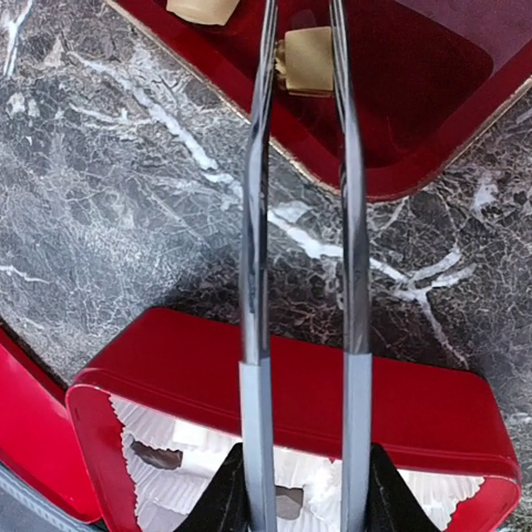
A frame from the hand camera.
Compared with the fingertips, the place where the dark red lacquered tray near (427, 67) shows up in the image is higher.
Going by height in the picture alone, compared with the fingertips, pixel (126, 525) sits lower.
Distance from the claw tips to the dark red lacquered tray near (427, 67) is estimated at 13.1cm.
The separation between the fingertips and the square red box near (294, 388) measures 4.3cm.
